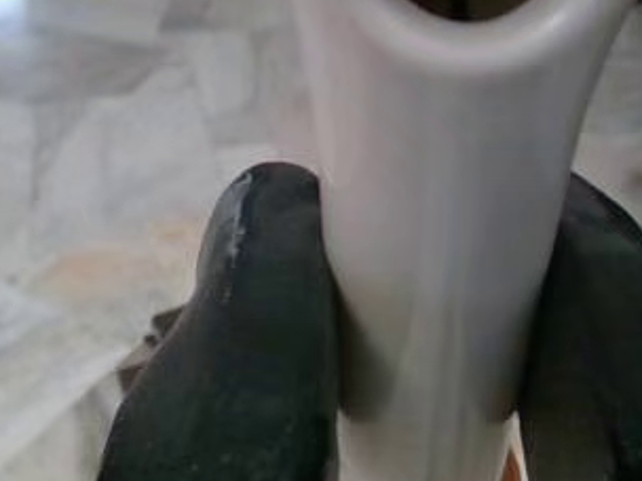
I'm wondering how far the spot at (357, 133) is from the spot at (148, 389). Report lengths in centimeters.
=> 2.5 centimeters
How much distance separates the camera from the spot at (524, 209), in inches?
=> 2.7 inches
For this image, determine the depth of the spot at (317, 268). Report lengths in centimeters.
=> 7.6 centimeters
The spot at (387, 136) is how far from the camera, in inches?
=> 2.5 inches
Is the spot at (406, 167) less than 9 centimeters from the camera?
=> Yes
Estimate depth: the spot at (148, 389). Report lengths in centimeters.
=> 6.6 centimeters
